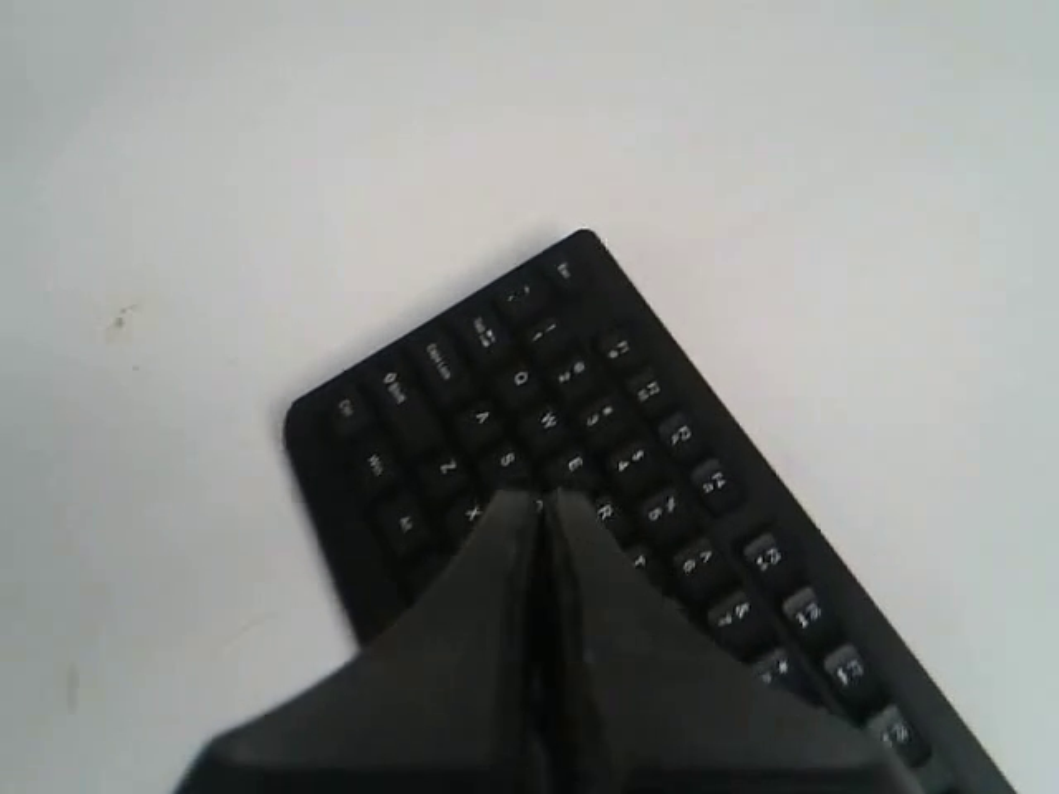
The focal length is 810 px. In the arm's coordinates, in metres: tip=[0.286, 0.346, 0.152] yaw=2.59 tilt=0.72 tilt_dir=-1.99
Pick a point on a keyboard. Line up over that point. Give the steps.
Keyboard: at (550, 381)
Going straight down, the gripper lands at: (578, 636)
Offset right in the image: about -0.009 m
Offset up in the image: about 0.086 m
Image right, in the arm's axes = (cos(yaw), sin(yaw)) = (cos(2.59), sin(2.59)) = (-0.852, 0.524)
Image up, in the arm's axes = (-sin(yaw), cos(yaw)) = (-0.524, -0.852)
Move = offset right * image right + offset up * image up = -0.009 * (-0.852, 0.524) + 0.086 * (-0.524, -0.852) = (-0.037, -0.078) m
Goal = tip + move = (0.286, 0.346) + (-0.037, -0.078) = (0.249, 0.268) m
Length of the move = sqrt((-0.037)^2 + (-0.078)^2) = 0.086 m
Lined up before the move (within 0.02 m)? 0.086 >= 0.02, so no
